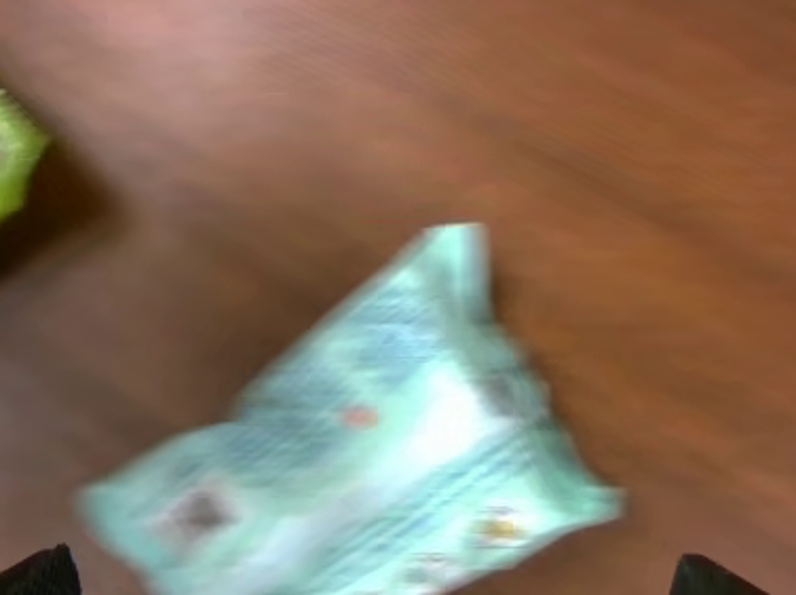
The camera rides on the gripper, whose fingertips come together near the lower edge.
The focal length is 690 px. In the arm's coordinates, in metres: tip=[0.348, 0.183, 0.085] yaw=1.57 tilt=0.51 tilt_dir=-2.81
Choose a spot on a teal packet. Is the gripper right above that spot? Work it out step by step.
Teal packet: pixel (389, 475)
Spot straight below the gripper: (429, 492)
Offset right in the picture ~ -0.011 m
Offset up in the picture ~ 0.003 m
Picture right, in the arm's axes = (cos(yaw), sin(yaw)) = (cos(1.57), sin(1.57)) = (0.001, 1.000)
Picture up, in the arm's axes = (-sin(yaw), cos(yaw)) = (-1.000, 0.001)
Move = offset right * picture right + offset up * picture up = -0.011 * (0.001, 1.000) + 0.003 * (-1.000, 0.001) = (-0.003, -0.011) m
Goal = tip + move = (0.348, 0.183) + (-0.003, -0.011) = (0.345, 0.172) m
Distance to move = sqrt((-0.003)**2 + (-0.011)**2) = 0.011 m
Lined up (within 0.02 m)? 0.011 < 0.02, so yes
